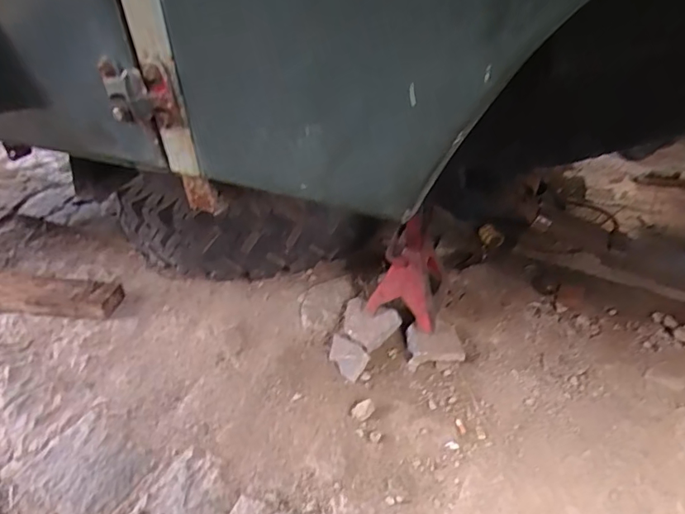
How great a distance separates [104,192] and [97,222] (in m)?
0.770

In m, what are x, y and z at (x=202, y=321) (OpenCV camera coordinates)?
(-0.334, 0.155, 1.231)

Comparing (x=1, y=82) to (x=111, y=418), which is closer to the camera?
(x=1, y=82)

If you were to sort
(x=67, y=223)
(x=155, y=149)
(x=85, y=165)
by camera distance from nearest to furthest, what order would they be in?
1. (x=155, y=149)
2. (x=85, y=165)
3. (x=67, y=223)

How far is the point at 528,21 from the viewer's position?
1.136 feet

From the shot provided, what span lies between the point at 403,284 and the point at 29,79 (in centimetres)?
74.9

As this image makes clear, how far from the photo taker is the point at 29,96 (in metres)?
0.638

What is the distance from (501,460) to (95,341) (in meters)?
0.895

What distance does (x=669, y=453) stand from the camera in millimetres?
865

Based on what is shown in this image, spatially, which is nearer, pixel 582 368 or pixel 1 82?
pixel 1 82

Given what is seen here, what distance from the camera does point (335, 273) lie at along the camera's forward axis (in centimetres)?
134.0

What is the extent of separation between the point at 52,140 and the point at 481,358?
0.852m

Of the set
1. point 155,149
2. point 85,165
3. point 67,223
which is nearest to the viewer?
point 155,149

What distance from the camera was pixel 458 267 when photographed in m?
1.300

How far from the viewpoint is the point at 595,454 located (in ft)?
2.880

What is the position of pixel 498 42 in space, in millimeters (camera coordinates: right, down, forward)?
(111, -153, 368)

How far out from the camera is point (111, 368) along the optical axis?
1103mm

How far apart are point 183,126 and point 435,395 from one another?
0.706 meters

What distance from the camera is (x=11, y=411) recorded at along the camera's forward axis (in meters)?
1.026

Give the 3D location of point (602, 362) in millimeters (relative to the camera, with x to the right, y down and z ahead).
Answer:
(515, 208, 1019)

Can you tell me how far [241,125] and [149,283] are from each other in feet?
2.932

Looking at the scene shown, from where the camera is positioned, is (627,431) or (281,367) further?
(281,367)

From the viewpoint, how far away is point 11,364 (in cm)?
112.9
